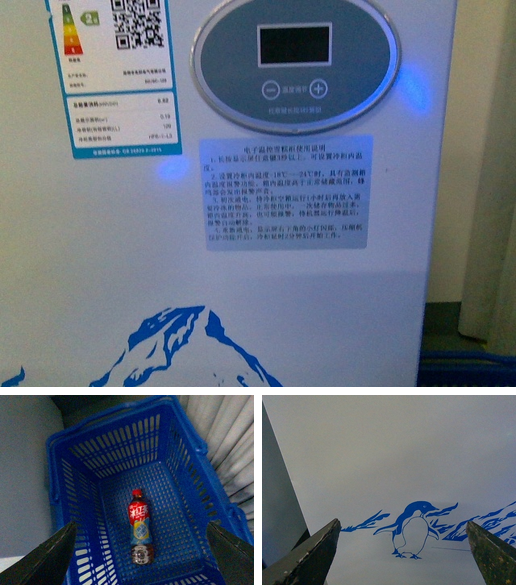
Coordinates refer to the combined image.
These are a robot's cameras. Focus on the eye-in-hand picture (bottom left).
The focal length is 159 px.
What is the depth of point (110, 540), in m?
0.52
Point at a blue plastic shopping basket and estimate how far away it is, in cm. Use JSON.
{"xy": [186, 447], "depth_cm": 33.5}
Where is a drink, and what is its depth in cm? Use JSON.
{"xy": [138, 527], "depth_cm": 46.1}
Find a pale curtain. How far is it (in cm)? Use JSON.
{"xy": [230, 439], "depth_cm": 35.2}
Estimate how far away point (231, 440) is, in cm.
35.0
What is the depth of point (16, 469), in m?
0.32
